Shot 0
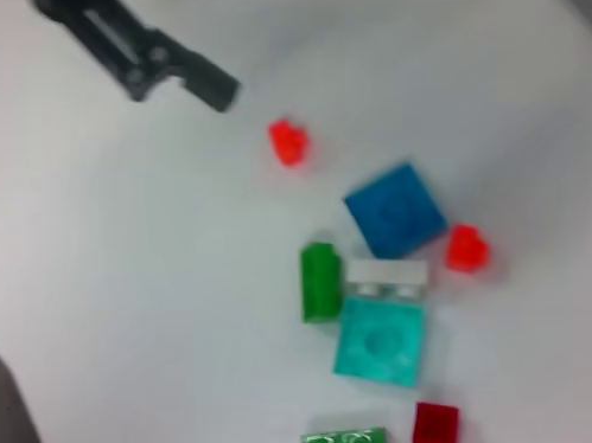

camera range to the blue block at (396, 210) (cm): 29.7
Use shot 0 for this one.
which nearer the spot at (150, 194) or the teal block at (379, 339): teal block at (379, 339)
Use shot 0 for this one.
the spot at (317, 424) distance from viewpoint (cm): 28.9
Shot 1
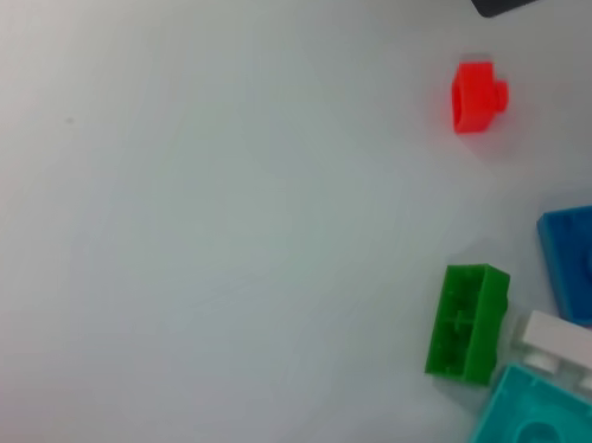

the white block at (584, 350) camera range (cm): 19.0
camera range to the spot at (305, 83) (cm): 22.8
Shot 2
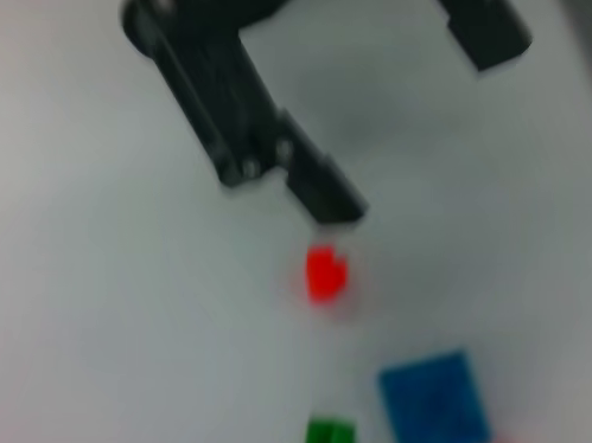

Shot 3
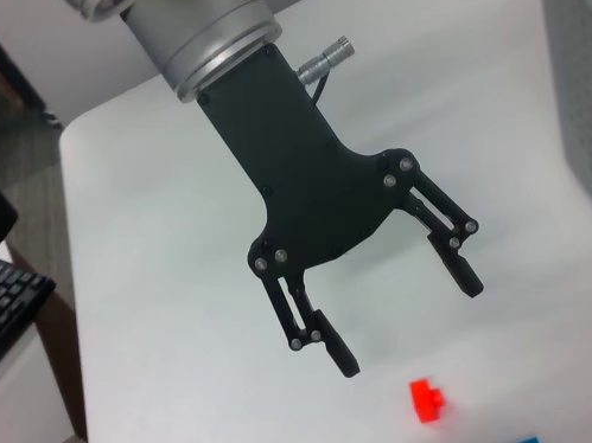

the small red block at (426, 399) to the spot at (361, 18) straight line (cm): 36.6
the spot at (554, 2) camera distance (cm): 33.7
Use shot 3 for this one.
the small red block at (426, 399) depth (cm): 35.5
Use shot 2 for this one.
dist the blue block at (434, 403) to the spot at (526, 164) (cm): 10.5
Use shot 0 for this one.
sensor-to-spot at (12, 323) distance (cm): 34.1
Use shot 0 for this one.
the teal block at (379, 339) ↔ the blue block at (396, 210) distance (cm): 5.4
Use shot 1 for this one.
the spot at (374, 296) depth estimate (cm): 21.1
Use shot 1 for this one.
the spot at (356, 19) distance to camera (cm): 23.2
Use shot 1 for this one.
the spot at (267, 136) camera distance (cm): 22.5
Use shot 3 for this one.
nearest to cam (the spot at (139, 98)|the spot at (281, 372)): spot at (281, 372)
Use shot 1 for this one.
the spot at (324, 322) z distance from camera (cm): 21.0
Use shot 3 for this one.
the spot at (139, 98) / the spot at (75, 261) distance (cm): 18.5
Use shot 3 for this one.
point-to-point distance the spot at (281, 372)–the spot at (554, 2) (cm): 23.7
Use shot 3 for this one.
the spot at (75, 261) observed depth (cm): 54.2
